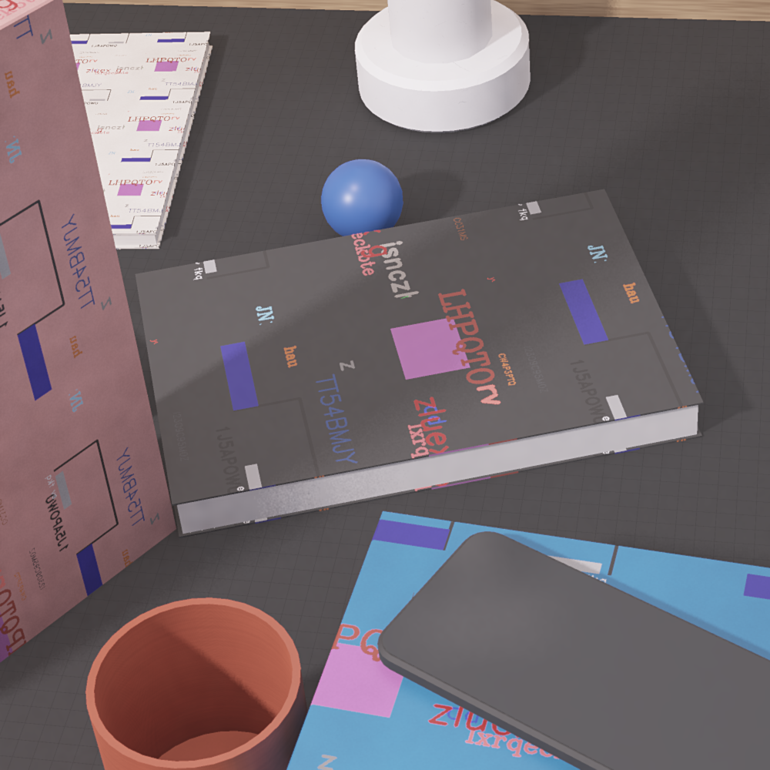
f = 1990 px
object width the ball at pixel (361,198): 0.04 metres
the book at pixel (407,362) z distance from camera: 0.95 metres
